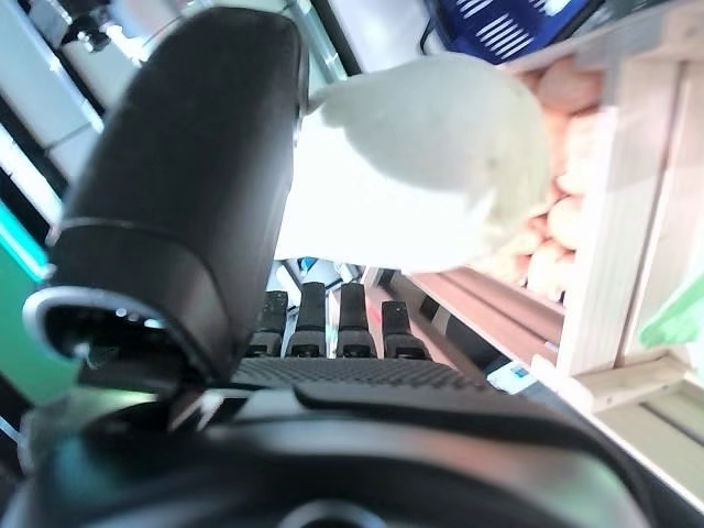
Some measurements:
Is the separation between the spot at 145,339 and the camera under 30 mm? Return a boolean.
false

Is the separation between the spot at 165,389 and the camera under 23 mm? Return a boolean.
false

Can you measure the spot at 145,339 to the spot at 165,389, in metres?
0.009 m

